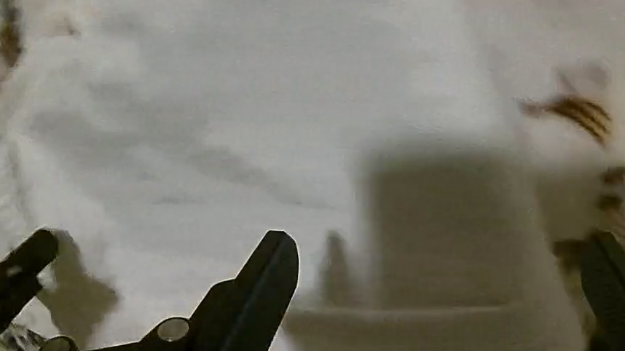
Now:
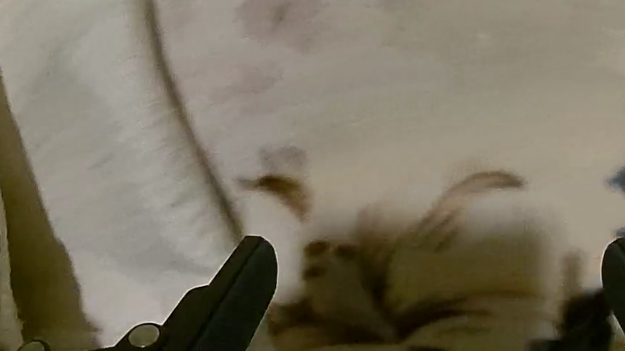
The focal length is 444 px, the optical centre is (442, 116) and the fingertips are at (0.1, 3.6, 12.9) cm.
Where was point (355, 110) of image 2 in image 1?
out of view
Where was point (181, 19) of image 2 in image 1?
out of view
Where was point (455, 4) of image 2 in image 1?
out of view
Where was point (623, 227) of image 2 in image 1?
out of view
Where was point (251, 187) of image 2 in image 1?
[541, 110]
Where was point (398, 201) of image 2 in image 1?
out of view
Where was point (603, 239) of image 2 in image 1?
out of view
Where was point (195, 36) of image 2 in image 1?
out of view
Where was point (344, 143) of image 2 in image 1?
out of view
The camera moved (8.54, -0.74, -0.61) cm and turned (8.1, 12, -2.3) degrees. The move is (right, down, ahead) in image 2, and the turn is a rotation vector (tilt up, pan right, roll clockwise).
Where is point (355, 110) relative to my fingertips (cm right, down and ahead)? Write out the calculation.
In image 1: out of view, so can't triangulate
Depth ≈ 16.4 cm
Right of the camera = (x − centre x) × depth ÷ focal length = (355 − 442) × 16.4 ÷ 444 = -3.2 cm
Down from the camera = (y − centre y) × depth ÷ focal length = (110 − 116) × 16.4 ÷ 444 = -0.2 cm
From the fingertips = (right, down, depth) − fingertips = (-3.2, -0.2, 16.4) − (0.1, 3.6, 12.9) = (-3.3, -3.8, 3.5) cm
Between the fingers? no
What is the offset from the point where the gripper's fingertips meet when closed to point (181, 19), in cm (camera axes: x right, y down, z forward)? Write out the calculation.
In image 1: out of view, so can't triangulate
Depth ≈ 16.0 cm
Right of the camera ≈ -11.0 cm
Down from the camera ≈ -4.1 cm
From the fingertips = (right, down, depth) − fingertips = (-11.0, -4.1, 16.0) − (0.1, 3.6, 12.9) = (-11.1, -7.7, 3.1) cm
Between the fingers? no
